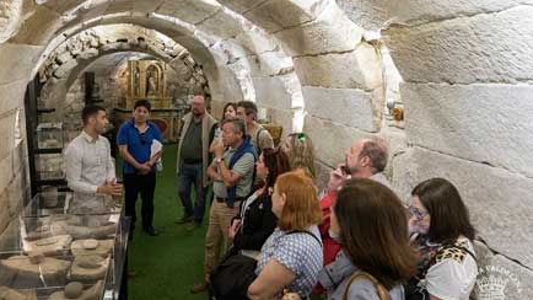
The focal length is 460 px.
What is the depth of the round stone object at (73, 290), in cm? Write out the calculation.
Endpoints: (63, 289), (84, 289)
True size ≈ 9.6 cm
Apparent size = 84 - 63 = 21 px
Depth = focal length · true size / apparent size = 460 · 9.6 / 21 = 210.3 cm
